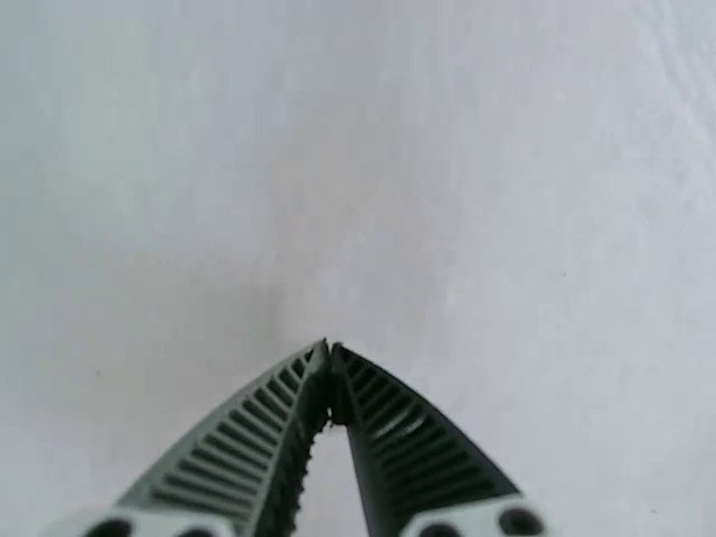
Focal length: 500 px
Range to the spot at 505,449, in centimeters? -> Roughly 14.3 centimeters.
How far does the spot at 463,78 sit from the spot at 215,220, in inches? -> Roughly 3.4 inches.
